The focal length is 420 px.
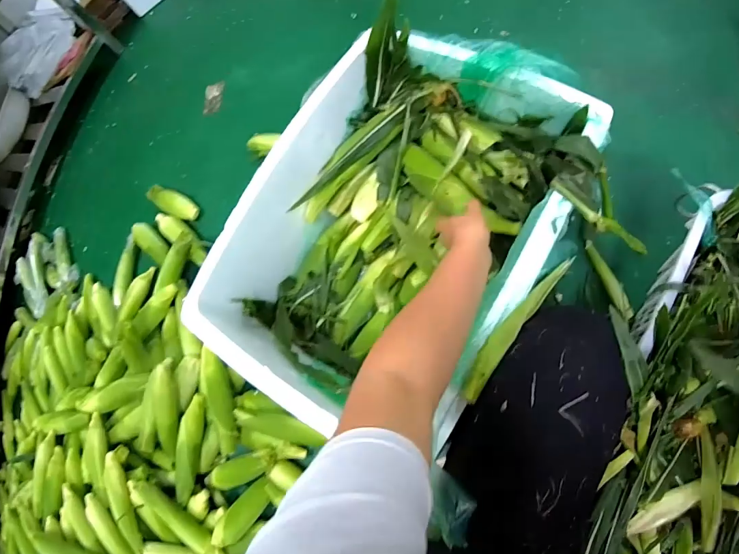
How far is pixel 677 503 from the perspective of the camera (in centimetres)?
35.7

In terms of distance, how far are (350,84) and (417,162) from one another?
0.188 m

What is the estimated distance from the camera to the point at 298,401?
1.754ft

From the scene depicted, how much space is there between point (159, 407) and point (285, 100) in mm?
847

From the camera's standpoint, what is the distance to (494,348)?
0.466m

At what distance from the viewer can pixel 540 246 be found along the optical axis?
49.5cm

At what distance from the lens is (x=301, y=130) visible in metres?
0.658

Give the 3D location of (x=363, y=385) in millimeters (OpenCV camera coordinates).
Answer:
(-7, 94, 357)

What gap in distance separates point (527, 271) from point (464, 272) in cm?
8.4

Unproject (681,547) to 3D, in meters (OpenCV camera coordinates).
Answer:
(0.393, 0.369, 0.352)

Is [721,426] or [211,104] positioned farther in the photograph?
[211,104]

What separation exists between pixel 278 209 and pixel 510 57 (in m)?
0.448

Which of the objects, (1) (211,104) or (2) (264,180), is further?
(1) (211,104)

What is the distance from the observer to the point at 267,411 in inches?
31.74

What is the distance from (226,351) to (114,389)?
0.526 meters

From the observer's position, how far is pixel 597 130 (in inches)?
19.59

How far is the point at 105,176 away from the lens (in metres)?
1.307

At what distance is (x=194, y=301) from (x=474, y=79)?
0.575 meters

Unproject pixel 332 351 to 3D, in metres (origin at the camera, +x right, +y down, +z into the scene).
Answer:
(-0.074, 0.143, 0.807)

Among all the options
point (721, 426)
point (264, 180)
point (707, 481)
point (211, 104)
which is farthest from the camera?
point (211, 104)

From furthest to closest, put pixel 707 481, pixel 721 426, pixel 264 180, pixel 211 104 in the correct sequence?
pixel 211 104
pixel 264 180
pixel 721 426
pixel 707 481

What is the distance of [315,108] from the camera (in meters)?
0.648
